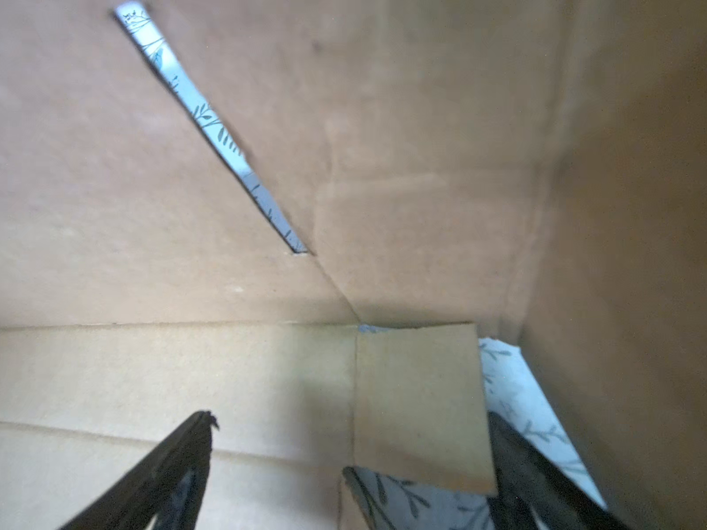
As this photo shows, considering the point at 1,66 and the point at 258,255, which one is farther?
the point at 258,255

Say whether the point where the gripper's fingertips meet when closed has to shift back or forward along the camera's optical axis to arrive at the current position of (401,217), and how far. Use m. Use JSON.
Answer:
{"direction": "back", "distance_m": 0.029}

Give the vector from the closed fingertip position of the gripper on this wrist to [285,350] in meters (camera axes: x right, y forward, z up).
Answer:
(-0.028, 0.043, 0.011)

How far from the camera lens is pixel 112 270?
109 millimetres

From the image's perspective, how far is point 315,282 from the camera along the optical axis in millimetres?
99

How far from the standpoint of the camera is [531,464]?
0.074 m

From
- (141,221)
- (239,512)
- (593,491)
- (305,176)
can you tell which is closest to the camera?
(305,176)

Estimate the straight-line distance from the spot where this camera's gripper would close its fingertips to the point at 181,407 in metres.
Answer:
0.097

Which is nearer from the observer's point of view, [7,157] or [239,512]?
[7,157]

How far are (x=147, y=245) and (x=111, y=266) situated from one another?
2.8cm

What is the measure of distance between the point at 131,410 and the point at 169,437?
105mm

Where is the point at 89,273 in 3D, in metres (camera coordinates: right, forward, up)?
(-0.103, 0.113, -0.003)

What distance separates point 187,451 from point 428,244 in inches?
3.10

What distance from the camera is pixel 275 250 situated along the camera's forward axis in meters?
0.086

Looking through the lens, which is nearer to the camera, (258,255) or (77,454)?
(258,255)

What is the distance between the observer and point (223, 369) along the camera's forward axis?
14.5 centimetres

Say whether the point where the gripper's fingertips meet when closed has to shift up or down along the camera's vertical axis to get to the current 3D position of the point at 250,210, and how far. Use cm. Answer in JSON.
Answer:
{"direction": "up", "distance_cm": 6.1}

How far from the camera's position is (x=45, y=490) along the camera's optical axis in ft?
0.504

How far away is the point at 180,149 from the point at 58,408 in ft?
0.641

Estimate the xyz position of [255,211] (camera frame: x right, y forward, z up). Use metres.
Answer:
(-0.024, 0.072, 0.012)

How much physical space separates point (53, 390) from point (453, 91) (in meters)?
0.245

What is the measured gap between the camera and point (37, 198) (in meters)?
0.076

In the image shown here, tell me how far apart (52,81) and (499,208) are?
8.5 centimetres

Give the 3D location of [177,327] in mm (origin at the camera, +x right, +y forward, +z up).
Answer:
(-95, 158, -31)

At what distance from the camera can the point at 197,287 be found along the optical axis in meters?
0.114

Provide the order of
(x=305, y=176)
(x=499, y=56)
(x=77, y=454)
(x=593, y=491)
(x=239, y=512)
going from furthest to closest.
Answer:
(x=77, y=454) → (x=239, y=512) → (x=593, y=491) → (x=305, y=176) → (x=499, y=56)

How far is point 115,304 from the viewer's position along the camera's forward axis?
142 millimetres
